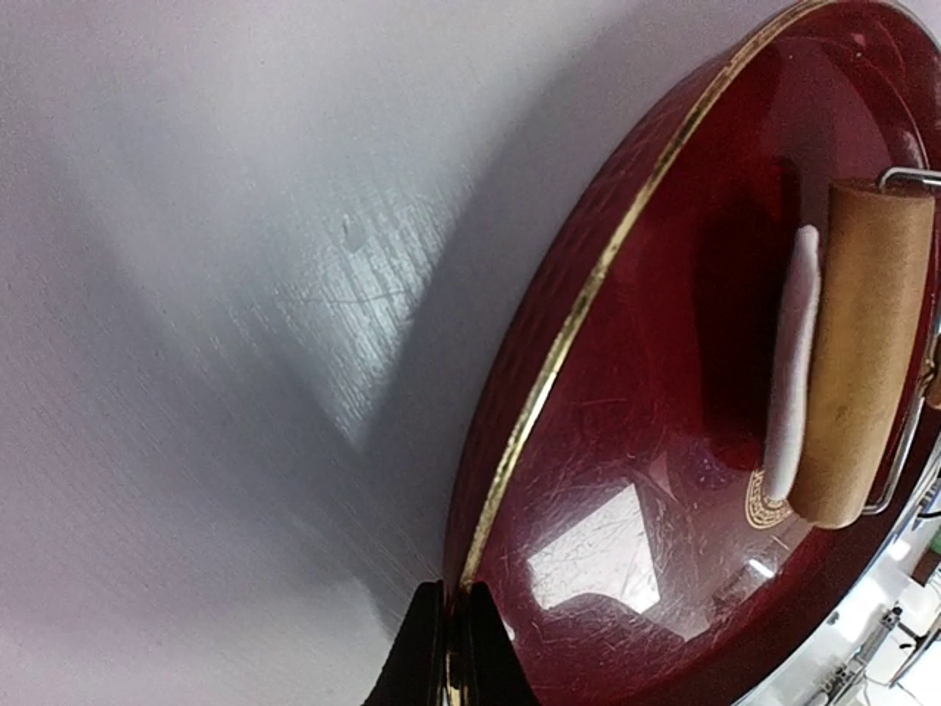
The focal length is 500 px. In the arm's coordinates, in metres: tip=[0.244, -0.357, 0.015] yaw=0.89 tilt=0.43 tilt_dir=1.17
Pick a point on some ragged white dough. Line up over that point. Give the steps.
Ragged white dough: pixel (802, 287)
Where the gripper would land: (434, 555)
Offset right in the picture ≈ 0.096 m
Offset up in the picture ≈ 0.058 m
Picture right, in the arm's axes = (cos(yaw), sin(yaw)) = (cos(0.89), sin(0.89)) = (0.629, 0.777)
Picture up, in the arm's axes = (-sin(yaw), cos(yaw)) = (-0.777, 0.629)
Move = offset right × picture right + offset up × picture up = 0.096 × (0.629, 0.777) + 0.058 × (-0.777, 0.629) = (0.015, 0.111) m
Target = tip + move = (0.244, -0.357) + (0.015, 0.111) = (0.259, -0.246) m
Distance to move = √(0.015² + 0.111²) = 0.112 m
Lined up to begin with (within 0.02 m)? 0.112 ≥ 0.02, so no
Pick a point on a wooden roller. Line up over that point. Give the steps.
Wooden roller: pixel (877, 249)
Where the gripper would land: (434, 555)
Offset right in the picture ≈ 0.106 m
Offset up in the picture ≈ 0.072 m
Picture right, in the arm's axes = (cos(yaw), sin(yaw)) = (cos(0.89), sin(0.89)) = (0.629, 0.777)
Picture up, in the arm's axes = (-sin(yaw), cos(yaw)) = (-0.777, 0.629)
Move = offset right × picture right + offset up × picture up = 0.106 × (0.629, 0.777) + 0.072 × (-0.777, 0.629) = (0.011, 0.128) m
Target = tip + move = (0.244, -0.357) + (0.011, 0.128) = (0.255, -0.229) m
Distance to move = √(0.011² + 0.128²) = 0.128 m
Lined up to begin with (within 0.02 m)? 0.128 ≥ 0.02, so no
